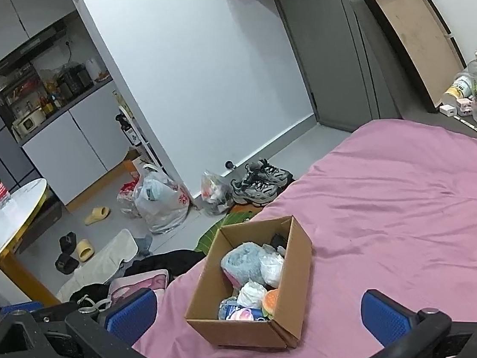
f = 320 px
The real-world width of the brown cardboard box at 281,332 is close to 18.1 cm.
